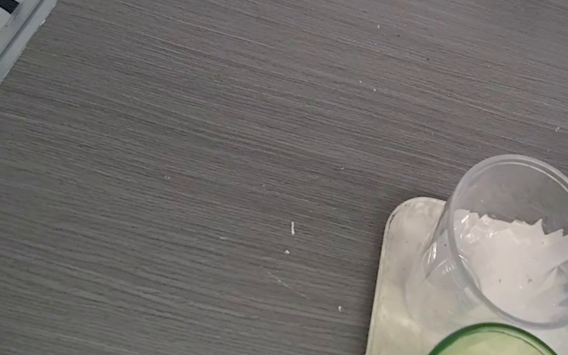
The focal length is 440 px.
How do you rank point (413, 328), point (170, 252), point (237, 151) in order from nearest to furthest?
point (413, 328)
point (170, 252)
point (237, 151)

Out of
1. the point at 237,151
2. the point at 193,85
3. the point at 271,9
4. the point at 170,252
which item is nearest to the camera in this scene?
the point at 170,252

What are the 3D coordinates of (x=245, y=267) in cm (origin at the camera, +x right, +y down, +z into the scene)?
(-2.4, 6.0, 32.5)

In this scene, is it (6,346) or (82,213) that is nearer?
(6,346)

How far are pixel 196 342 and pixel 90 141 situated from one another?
0.163 m

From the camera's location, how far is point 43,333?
1.025 ft

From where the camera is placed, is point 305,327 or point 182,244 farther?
point 182,244

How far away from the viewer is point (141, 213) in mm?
343

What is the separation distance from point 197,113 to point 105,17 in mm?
119

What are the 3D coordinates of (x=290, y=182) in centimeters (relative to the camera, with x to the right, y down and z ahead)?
(0.8, 0.3, 35.2)

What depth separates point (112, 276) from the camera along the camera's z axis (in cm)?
32.5

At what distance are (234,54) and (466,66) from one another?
0.219m

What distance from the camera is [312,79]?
0.393 m

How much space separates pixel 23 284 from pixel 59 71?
15.7 cm

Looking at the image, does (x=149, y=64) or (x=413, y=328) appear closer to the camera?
(x=413, y=328)

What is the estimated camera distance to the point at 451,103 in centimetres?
38.6

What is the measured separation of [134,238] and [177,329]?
68mm

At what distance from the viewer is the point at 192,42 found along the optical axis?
0.406 m

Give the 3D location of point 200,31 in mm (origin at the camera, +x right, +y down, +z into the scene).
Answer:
(-68, -121, 411)

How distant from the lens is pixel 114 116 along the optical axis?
37.4 centimetres

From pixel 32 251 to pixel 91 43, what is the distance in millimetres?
164

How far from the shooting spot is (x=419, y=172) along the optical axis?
356 mm

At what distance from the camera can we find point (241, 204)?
34.5 centimetres
